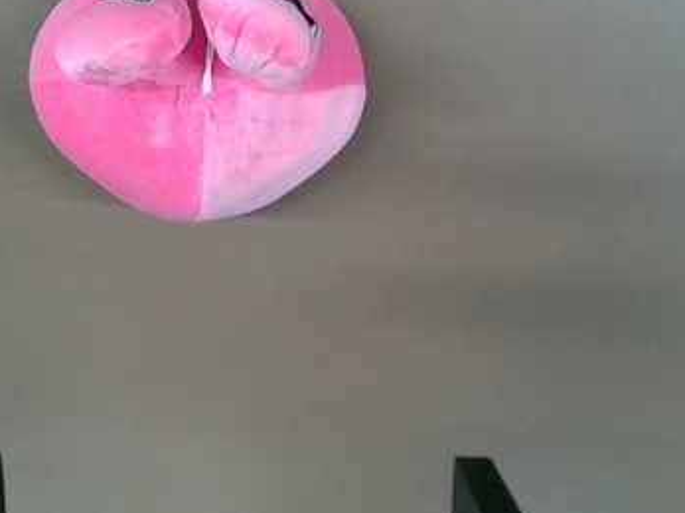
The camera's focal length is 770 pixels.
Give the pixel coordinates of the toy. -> 200,77
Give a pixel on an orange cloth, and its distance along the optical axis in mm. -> No orange cloth visible
